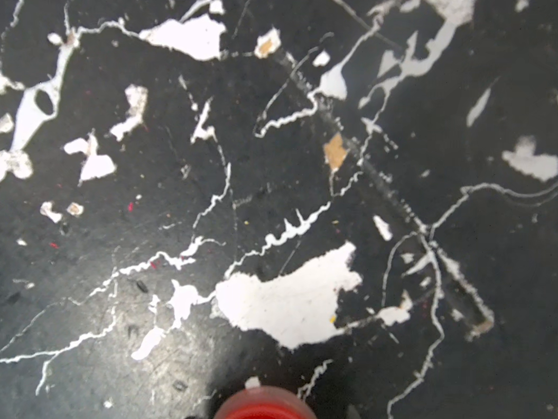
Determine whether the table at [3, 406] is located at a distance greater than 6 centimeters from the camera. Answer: yes
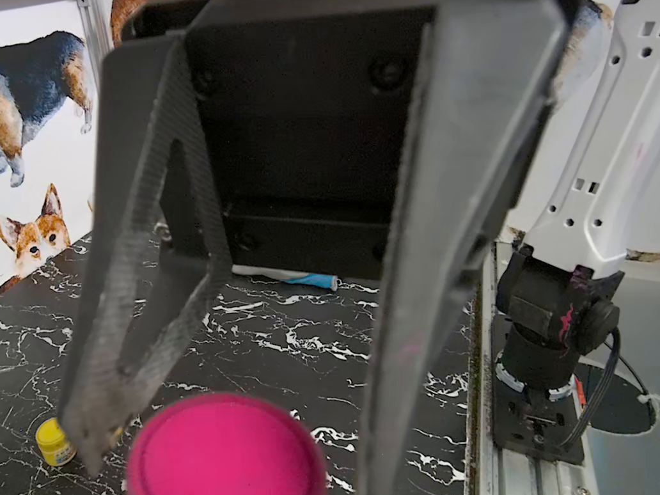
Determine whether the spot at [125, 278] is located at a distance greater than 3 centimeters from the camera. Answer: yes
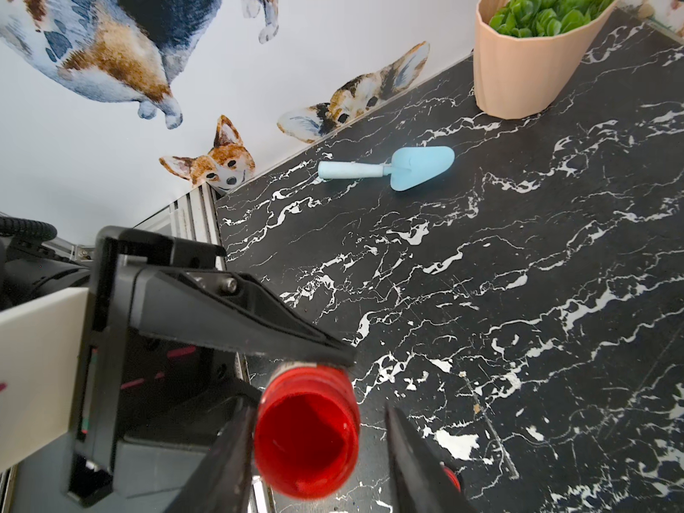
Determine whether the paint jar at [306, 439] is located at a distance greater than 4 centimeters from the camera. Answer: yes
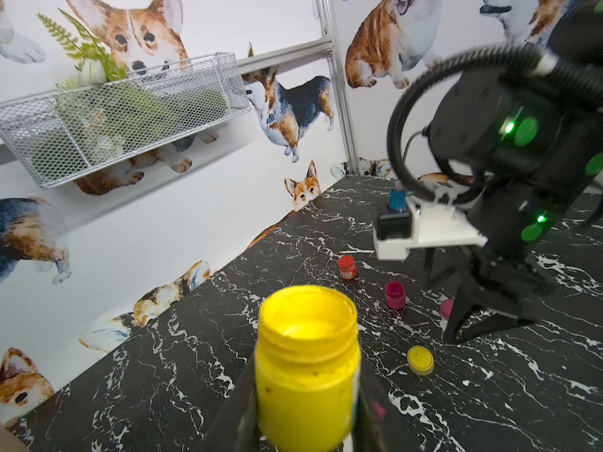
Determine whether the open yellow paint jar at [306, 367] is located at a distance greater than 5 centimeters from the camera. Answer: yes
